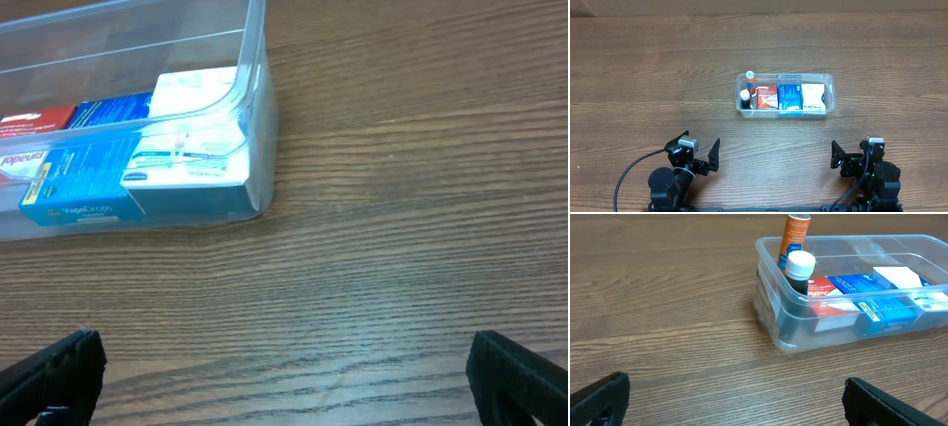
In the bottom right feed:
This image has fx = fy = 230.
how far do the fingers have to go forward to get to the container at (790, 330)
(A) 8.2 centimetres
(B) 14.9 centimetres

B

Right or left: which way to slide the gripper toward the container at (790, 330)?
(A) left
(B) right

B

